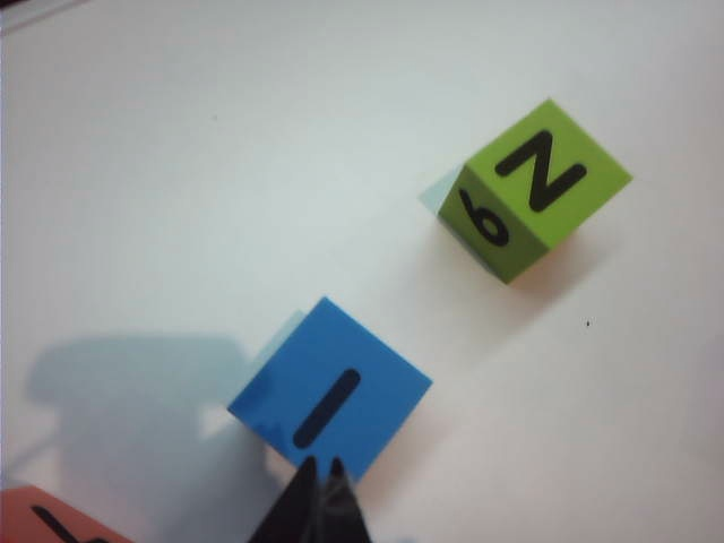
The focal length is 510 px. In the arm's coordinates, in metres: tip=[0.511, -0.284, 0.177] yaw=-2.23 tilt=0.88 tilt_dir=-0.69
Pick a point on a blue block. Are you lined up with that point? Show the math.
Blue block: at (330, 405)
Spot straight below the gripper: (336, 475)
Offset right in the picture ≈ -0.002 m
Offset up in the picture ≈ 0.022 m
Picture right, in the arm's axes = (cos(yaw), sin(yaw)) = (cos(-2.23), sin(-2.23)) = (-0.612, -0.790)
Picture up, in the arm's axes = (-sin(yaw), cos(yaw)) = (0.790, -0.612)
Move = offset right × picture right + offset up × picture up = -0.002 × (-0.612, -0.790) + 0.022 × (0.790, -0.612) = (0.019, -0.012) m
Goal = tip + move = (0.511, -0.284) + (0.019, -0.012) = (0.530, -0.296) m
Distance to move = √(0.019² + (-0.012)²) = 0.022 m
Lined up (within 0.02 m)? 0.022 ≥ 0.02, so no
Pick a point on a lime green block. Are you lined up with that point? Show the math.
Lime green block: at (532, 187)
Spot straight below the gripper: (336, 475)
Offset right in the picture ≈ 0.074 m
Offset up in the picture ≈ 0.109 m
Picture right, in the arm's axes = (cos(yaw), sin(yaw)) = (cos(-2.23), sin(-2.23)) = (-0.612, -0.790)
Picture up, in the arm's axes = (-sin(yaw), cos(yaw)) = (0.790, -0.612)
Move = offset right × picture right + offset up × picture up = 0.074 × (-0.612, -0.790) + 0.109 × (0.790, -0.612) = (0.041, -0.125) m
Goal = tip + move = (0.511, -0.284) + (0.041, -0.125) = (0.552, -0.409) m
Distance to move = √(0.041² + (-0.125)²) = 0.132 m
Lined up (within 0.02 m)? 0.132 ≥ 0.02, so no
